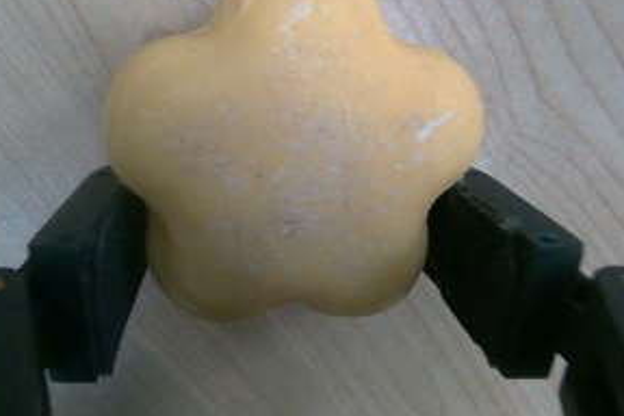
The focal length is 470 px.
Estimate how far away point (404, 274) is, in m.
0.077
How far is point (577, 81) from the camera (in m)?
0.109
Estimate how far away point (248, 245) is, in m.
0.073
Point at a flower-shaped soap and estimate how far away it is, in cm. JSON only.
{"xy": [293, 126], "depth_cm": 6.8}
